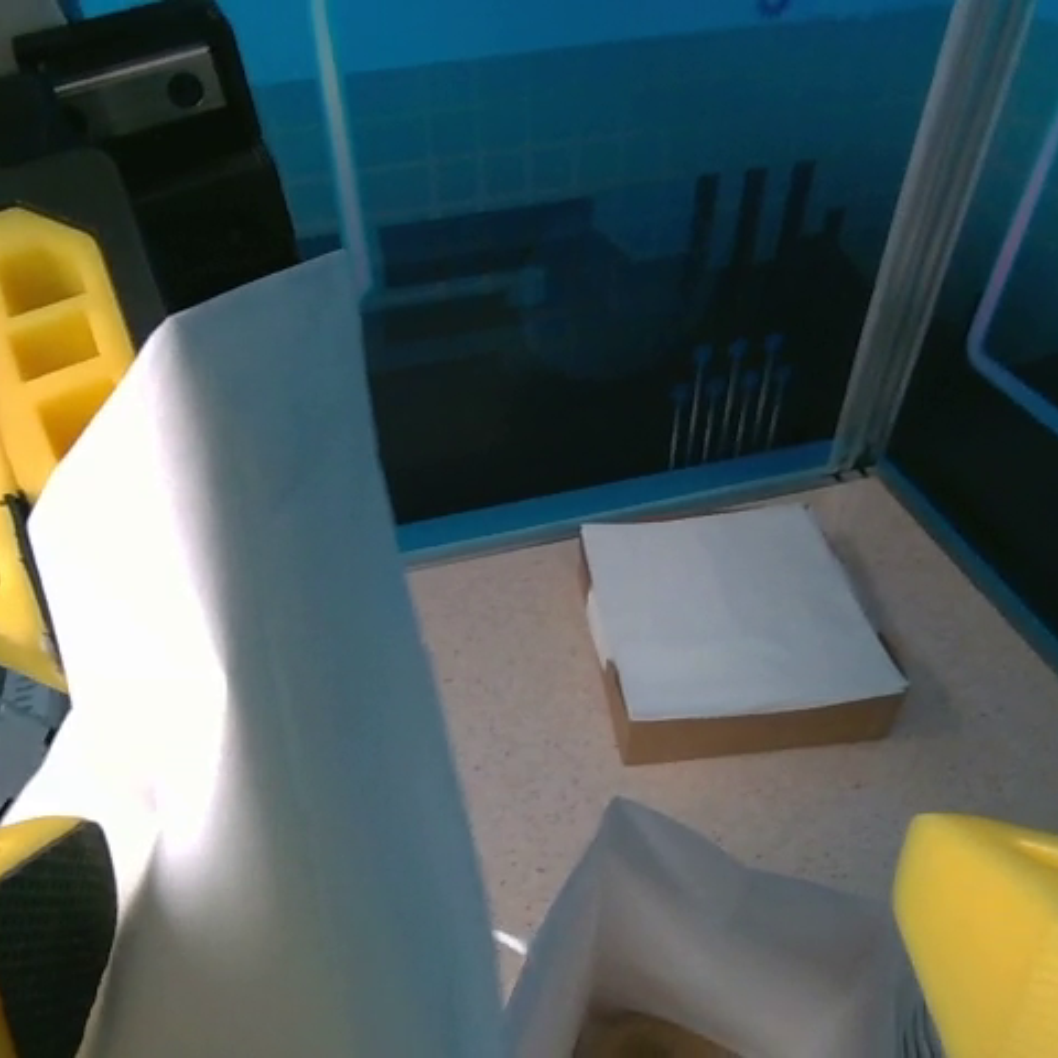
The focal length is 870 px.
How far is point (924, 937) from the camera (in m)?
0.087
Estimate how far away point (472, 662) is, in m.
0.724
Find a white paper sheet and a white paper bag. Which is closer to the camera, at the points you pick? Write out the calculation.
White paper sheet: at (730, 616), depth: about 67.0 cm
White paper bag: at (770, 964), depth: about 35.8 cm
Depths: 35.8 < 67.0
Closer: white paper bag
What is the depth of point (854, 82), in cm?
67.8
